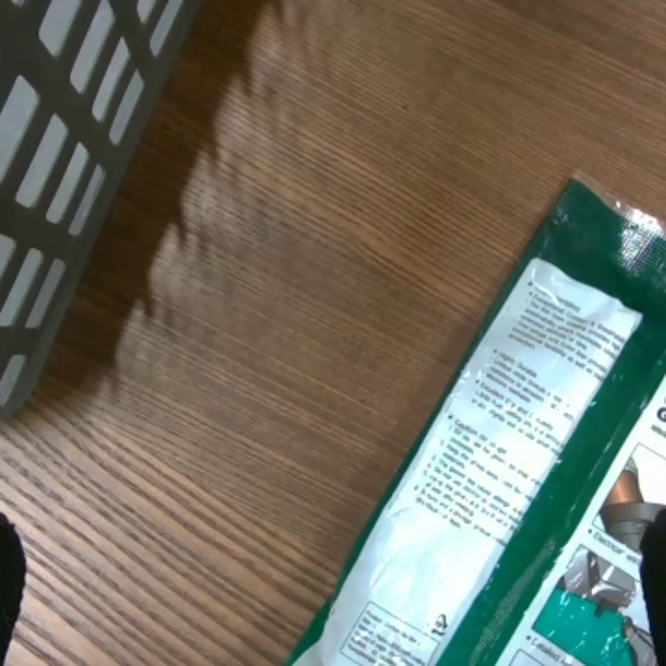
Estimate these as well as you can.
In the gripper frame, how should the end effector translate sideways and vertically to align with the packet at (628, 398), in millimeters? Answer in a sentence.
It's 120 millimeters to the right and 60 millimeters down in the gripper's frame.
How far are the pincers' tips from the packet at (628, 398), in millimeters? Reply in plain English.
Straight-line range from the fingertips to the packet at (628, 398): 194 millimeters.
